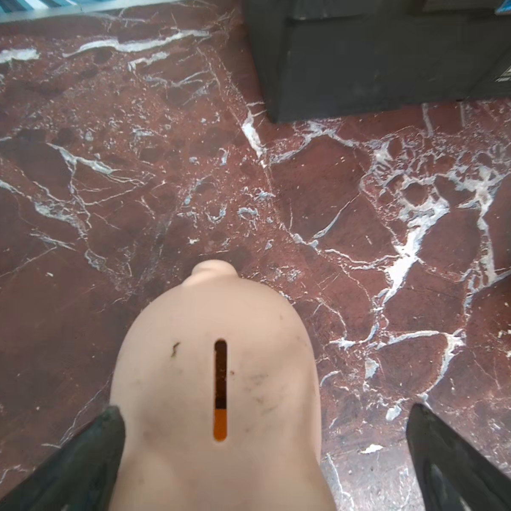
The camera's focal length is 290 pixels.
Q1. From the fingertips, how far forward (along the gripper axis) is the pale pink piggy bank at <174, 376>? Reply in plain English.
A1. The pale pink piggy bank at <174, 376> is 1.4 centimetres ahead.

Q2. Which way is the pale pink piggy bank at <174, 376>, left or right of the gripper jaws? Reply in plain English.
A2. Looks like left.

